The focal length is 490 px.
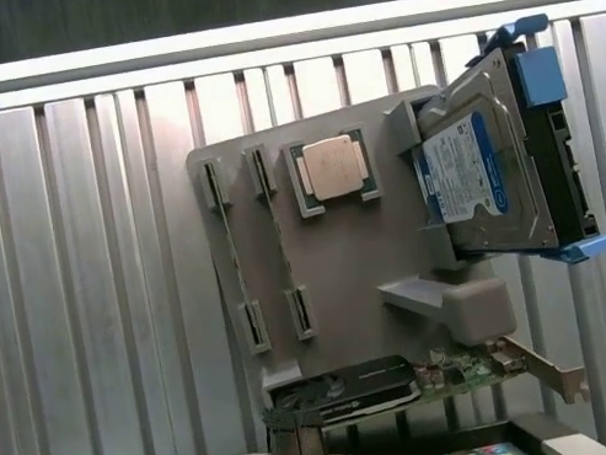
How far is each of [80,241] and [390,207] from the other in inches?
9.53

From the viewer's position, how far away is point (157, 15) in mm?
1236

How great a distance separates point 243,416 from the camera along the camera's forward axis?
14.49 inches

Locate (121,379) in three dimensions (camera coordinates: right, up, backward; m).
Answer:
(-0.140, -0.117, -0.360)

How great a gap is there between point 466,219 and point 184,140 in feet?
0.705

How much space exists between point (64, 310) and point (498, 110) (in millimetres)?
326

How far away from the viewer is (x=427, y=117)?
33.4cm

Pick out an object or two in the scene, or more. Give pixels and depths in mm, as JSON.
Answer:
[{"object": "square processor chip", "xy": [334, 167], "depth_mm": 366}, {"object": "ribbed metal table", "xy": [62, 311], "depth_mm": 358}]

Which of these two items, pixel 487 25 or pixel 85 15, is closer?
pixel 487 25

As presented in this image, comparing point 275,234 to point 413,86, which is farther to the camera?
point 413,86

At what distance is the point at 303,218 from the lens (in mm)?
375

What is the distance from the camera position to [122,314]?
0.363m

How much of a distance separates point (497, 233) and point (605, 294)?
0.604ft

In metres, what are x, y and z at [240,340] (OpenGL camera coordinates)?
(-0.048, -0.086, -0.364)

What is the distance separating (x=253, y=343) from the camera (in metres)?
0.344

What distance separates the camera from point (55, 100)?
14.52 inches

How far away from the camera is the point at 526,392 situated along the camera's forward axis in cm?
39.4

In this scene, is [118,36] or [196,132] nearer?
[196,132]
